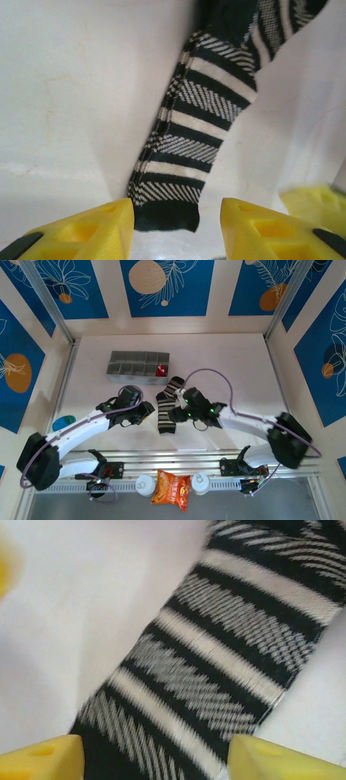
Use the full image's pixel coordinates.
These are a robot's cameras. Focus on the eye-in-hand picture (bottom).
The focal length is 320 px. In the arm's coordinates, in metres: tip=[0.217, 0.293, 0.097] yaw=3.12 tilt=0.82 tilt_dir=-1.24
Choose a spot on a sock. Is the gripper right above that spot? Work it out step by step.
Sock: at (243, 645)
Where the gripper would land: (207, 743)
Gap right in the image ≈ 0.022 m
Gap up in the image ≈ 0.048 m
Image right, in the arm's axes = (cos(yaw), sin(yaw)) = (cos(3.12), sin(3.12)) = (-1.000, 0.022)
Image up, in the arm's axes = (-sin(yaw), cos(yaw)) = (-0.022, -1.000)
Move = gap right * image right + gap up * image up = 0.022 * (-1.000, 0.022) + 0.048 * (-0.022, -1.000) = (-0.023, -0.048) m
Target = tip + move = (0.217, 0.293) + (-0.023, -0.048) = (0.194, 0.245) m
Length of the move = sqrt((-0.023)^2 + (-0.048)^2) = 0.053 m
Lined up (within 0.02 m)? 0.053 >= 0.02, so no
